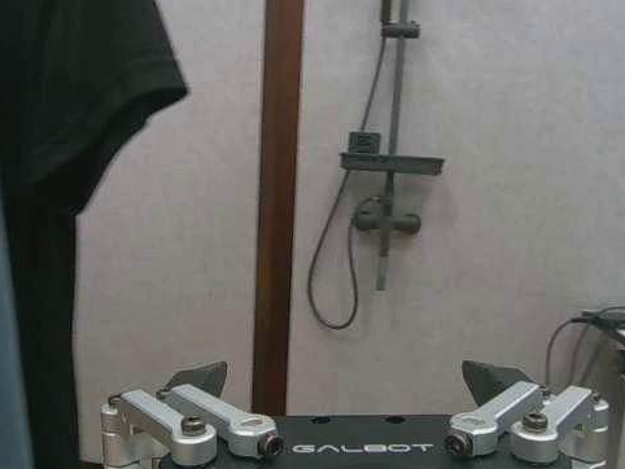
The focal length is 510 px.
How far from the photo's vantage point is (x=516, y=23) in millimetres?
1385

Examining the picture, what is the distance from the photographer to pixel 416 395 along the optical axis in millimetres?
1494

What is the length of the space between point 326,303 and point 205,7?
3.081 ft

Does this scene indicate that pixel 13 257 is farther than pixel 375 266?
No

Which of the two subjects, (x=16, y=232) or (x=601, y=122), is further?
(x=601, y=122)

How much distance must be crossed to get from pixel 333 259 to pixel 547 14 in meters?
0.883

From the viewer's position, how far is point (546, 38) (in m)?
1.376

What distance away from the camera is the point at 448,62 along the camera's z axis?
1.419 m

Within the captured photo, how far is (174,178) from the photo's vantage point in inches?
61.45

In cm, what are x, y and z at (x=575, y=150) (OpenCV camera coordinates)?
(71.7, -22.8, 138.4)

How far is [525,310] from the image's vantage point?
1.431 meters

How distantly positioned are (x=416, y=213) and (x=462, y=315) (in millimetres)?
324

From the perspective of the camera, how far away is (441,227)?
1452 mm

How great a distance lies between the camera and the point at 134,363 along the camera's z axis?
162.2 cm

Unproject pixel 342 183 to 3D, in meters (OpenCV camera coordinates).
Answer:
(0.088, -0.146, 1.476)

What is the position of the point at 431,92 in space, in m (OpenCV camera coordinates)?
(0.331, -0.395, 1.432)

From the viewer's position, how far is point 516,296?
1.432 metres

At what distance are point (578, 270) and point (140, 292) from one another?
51.21 inches

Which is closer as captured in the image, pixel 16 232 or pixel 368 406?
pixel 16 232

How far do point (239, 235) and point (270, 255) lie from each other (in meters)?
0.900

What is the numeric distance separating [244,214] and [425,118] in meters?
0.592
